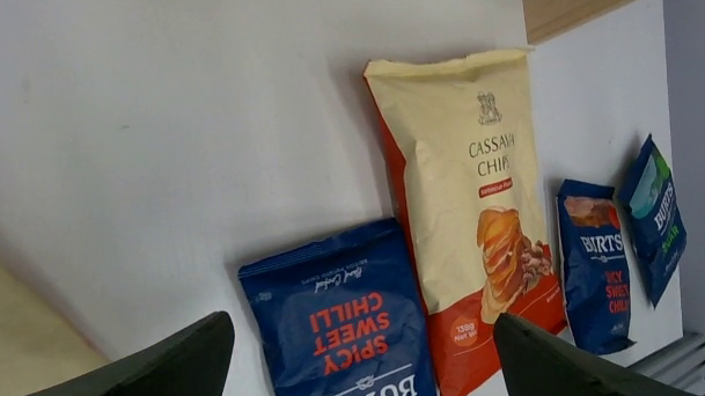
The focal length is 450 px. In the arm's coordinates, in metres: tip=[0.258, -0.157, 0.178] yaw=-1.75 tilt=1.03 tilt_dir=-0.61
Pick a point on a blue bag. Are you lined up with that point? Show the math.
Blue bag: at (593, 250)
Spot straight below the gripper: (216, 301)
Error right in the picture ≈ 0.398 m
Error up in the picture ≈ 0.050 m
Picture right, in the arm's axes = (cos(yaw), sin(yaw)) = (cos(-1.75), sin(-1.75)) = (-0.178, -0.984)
Picture up, in the arm's axes = (-sin(yaw), cos(yaw)) = (0.984, -0.178)
Move = error right × picture right + error up × picture up = 0.398 × (-0.178, -0.984) + 0.050 × (0.984, -0.178) = (-0.022, -0.401) m
New position = tip + move = (0.258, -0.157) + (-0.022, -0.401) = (0.236, -0.558) m
Distance to move = √((-0.022)² + (-0.401)²) = 0.402 m
Lined up (within 0.02 m)? 0.402 ≥ 0.02, so no
